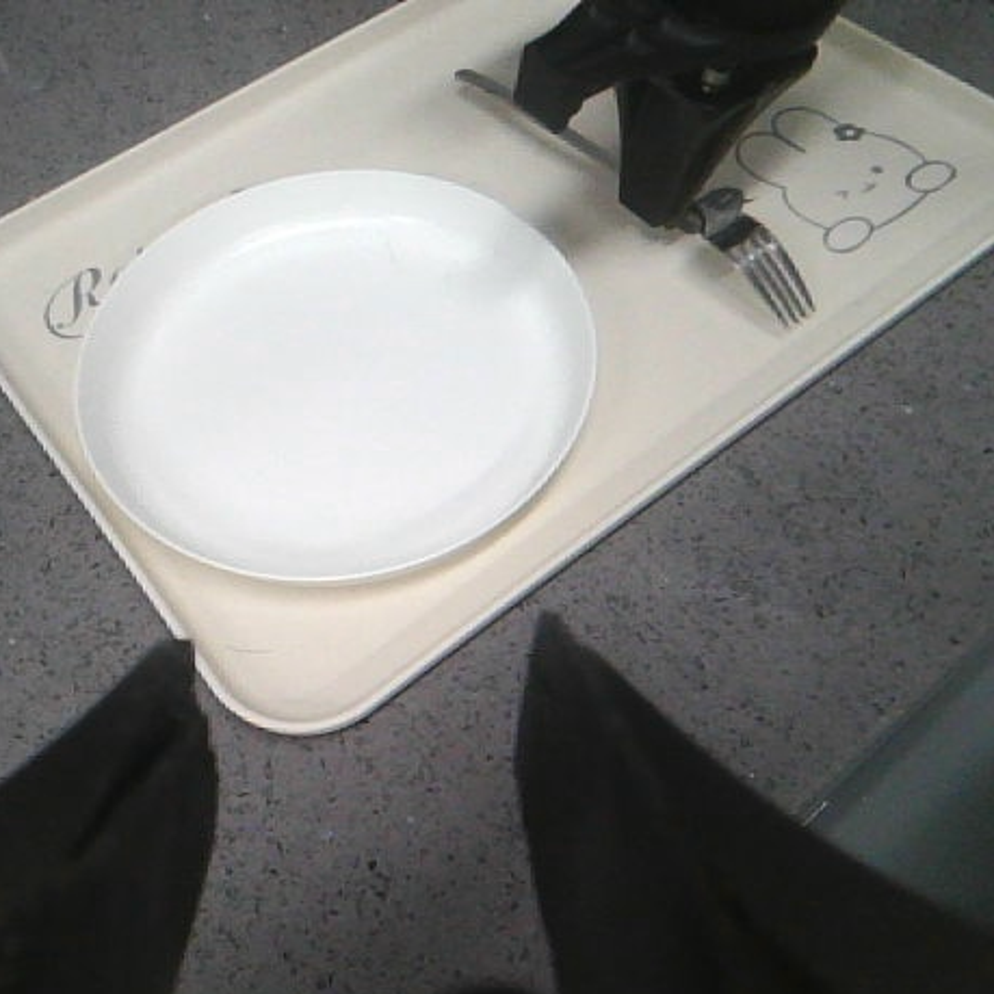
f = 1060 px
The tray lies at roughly 42 cm from the camera.
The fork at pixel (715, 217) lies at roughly 40 cm from the camera.
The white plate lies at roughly 39 cm from the camera.
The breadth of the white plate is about 18 cm.
